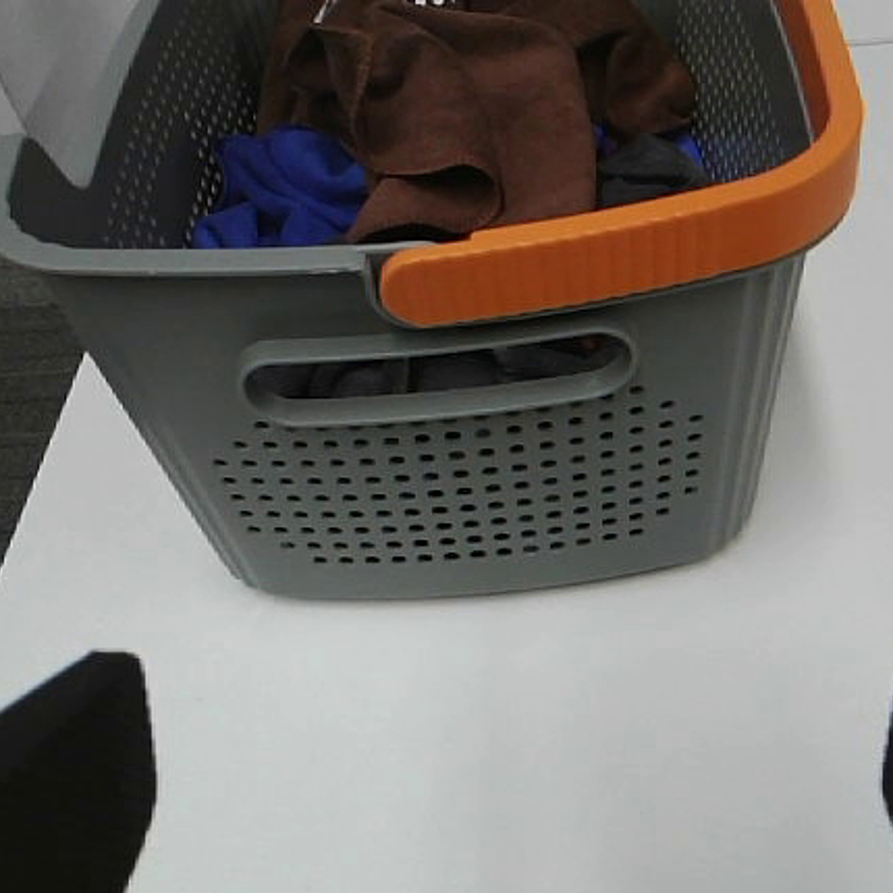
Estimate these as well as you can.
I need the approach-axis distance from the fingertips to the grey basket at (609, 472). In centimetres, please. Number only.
23.5

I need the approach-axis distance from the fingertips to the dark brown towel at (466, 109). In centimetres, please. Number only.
36.7

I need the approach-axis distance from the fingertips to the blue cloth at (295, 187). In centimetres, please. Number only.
39.0

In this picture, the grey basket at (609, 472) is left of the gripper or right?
right

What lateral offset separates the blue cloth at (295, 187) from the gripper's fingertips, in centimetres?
left: 9.8

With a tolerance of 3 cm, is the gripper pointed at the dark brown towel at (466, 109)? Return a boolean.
False

